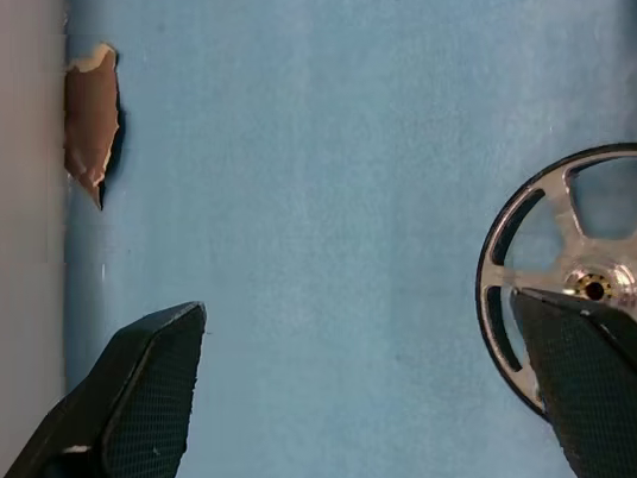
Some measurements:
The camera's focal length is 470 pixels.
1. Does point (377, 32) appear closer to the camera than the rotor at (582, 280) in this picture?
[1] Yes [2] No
2
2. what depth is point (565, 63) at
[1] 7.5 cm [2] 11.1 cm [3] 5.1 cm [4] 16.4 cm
4
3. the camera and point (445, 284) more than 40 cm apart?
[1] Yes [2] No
2
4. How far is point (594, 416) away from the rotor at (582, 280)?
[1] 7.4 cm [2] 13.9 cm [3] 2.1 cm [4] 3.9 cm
1
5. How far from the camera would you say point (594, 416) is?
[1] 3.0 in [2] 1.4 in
1
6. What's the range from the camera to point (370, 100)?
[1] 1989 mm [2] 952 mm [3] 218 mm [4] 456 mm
3
